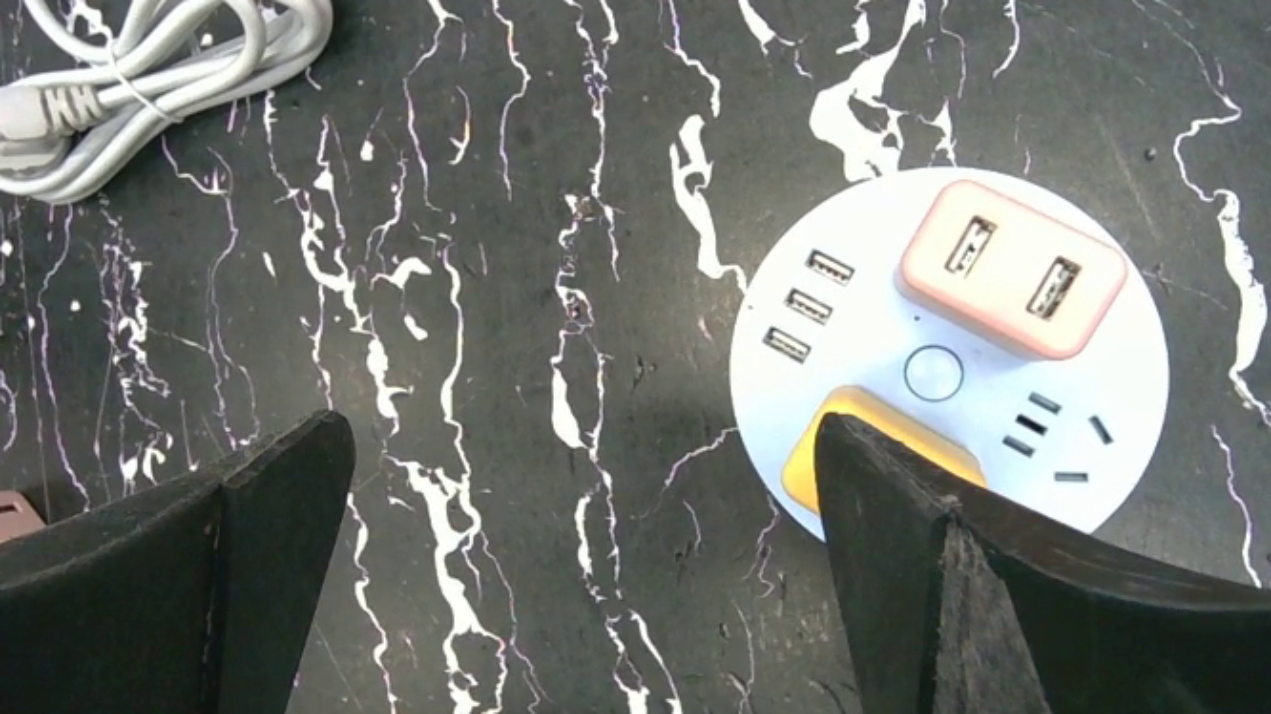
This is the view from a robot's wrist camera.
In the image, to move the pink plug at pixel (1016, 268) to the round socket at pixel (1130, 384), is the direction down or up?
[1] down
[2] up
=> 1
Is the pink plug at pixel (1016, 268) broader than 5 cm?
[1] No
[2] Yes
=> 1
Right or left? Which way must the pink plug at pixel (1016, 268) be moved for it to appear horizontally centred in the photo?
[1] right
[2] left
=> 2
